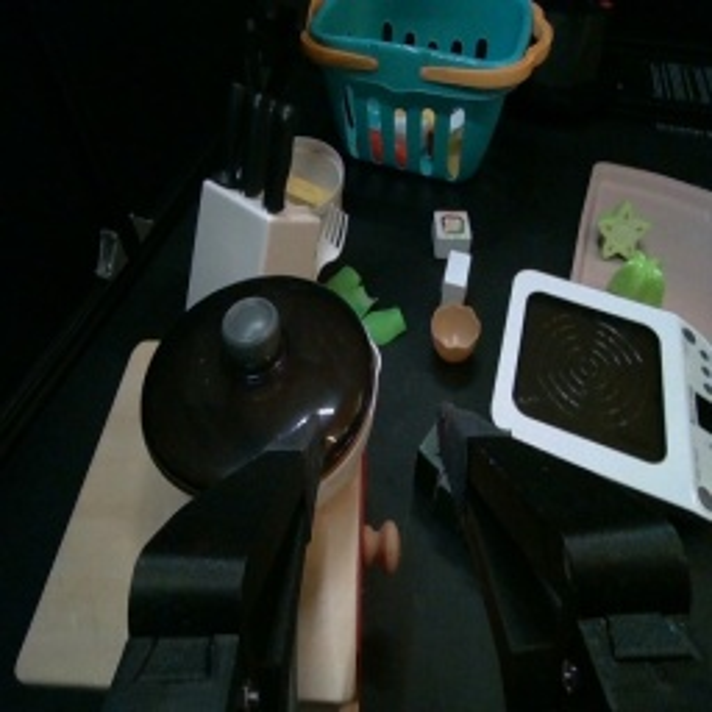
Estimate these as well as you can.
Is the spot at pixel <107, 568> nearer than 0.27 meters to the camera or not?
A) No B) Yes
B
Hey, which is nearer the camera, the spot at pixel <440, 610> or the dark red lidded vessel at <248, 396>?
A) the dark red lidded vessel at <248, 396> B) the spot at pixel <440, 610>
A
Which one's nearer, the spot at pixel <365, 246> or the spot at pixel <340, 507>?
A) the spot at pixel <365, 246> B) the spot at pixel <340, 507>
B
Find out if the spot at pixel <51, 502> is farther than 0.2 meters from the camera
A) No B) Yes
B
